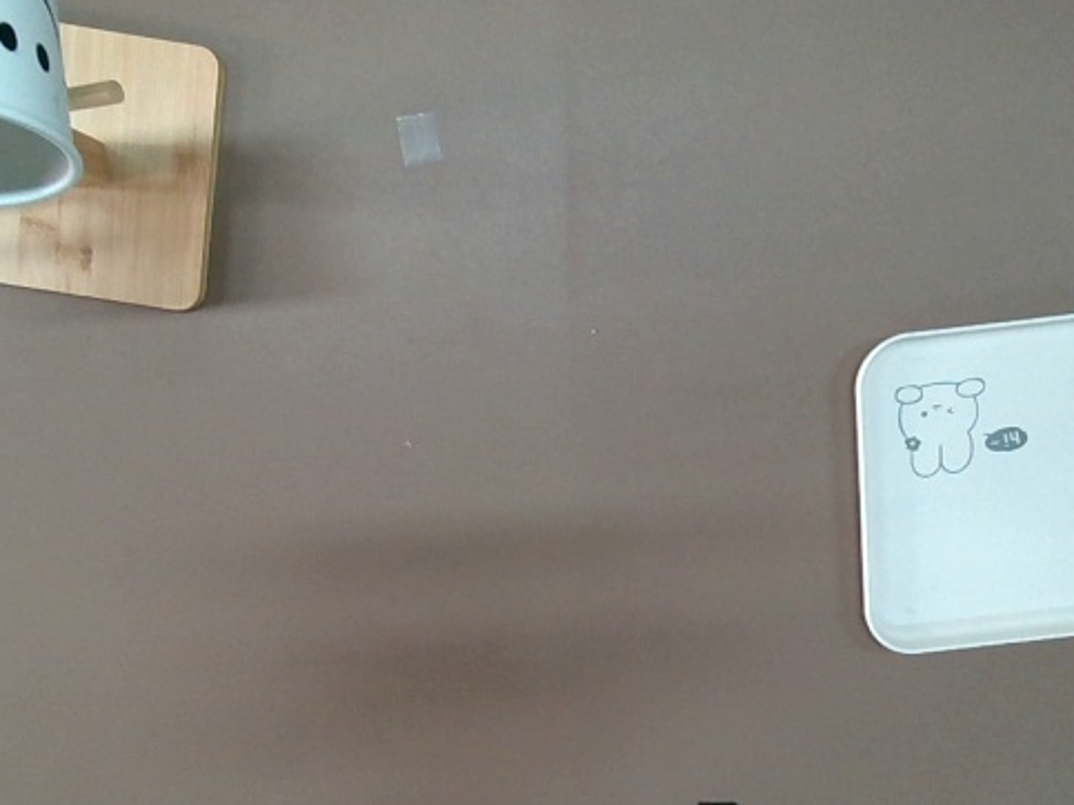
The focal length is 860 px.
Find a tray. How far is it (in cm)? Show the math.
Pixel: (1032, 452)
Opposite edges: (1020, 322), (1055, 636)
Size in the image = √((1055 - 1020)² + (636 - 322)²) = 316 px
True size ≈ 21.9 cm
Depth = focal length × true size / size in the image = 860 × 21.9 / 316 = 59.6 cm
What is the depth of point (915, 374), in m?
0.563
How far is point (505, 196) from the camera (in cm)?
54.6
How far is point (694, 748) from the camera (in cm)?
61.3
